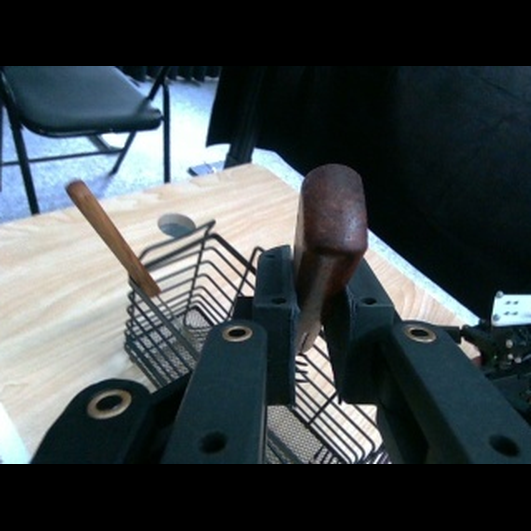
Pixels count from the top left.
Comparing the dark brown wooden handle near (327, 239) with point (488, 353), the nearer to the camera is the dark brown wooden handle near (327, 239).
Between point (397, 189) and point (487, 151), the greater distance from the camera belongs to point (397, 189).
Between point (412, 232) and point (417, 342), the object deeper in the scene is point (412, 232).
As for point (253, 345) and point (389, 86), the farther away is point (389, 86).
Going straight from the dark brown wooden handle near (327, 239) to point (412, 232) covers 139 centimetres.
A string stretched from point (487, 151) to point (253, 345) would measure 129 centimetres.
